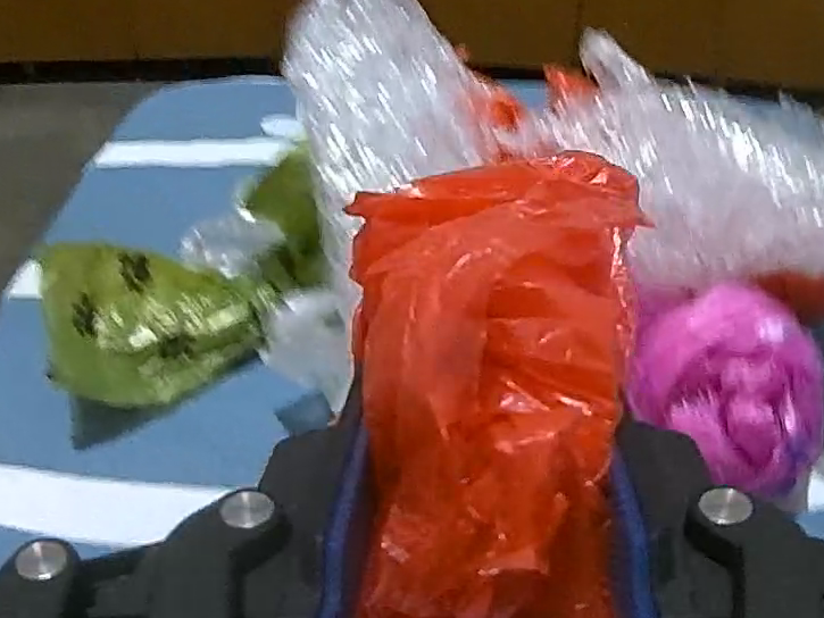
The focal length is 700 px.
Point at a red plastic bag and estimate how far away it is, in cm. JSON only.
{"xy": [493, 325], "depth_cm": 10.1}
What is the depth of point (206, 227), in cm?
30.7
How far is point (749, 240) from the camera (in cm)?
25.4
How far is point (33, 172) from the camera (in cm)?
128.2
